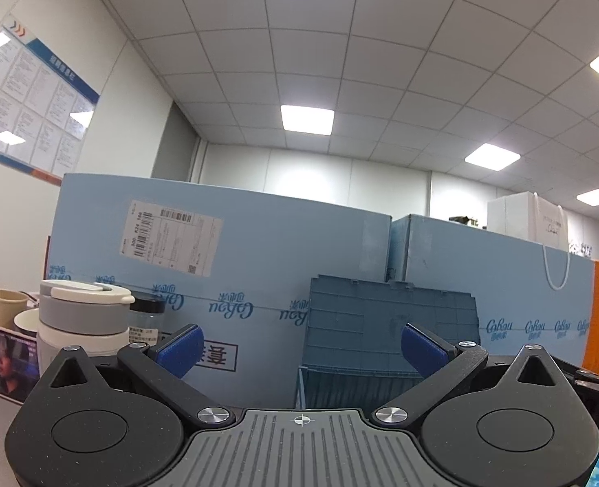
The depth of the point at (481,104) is 225.7 centimeters.
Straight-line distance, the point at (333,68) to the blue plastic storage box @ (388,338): 256.4 centimeters.
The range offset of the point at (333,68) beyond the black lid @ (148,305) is 201.1 centimeters.
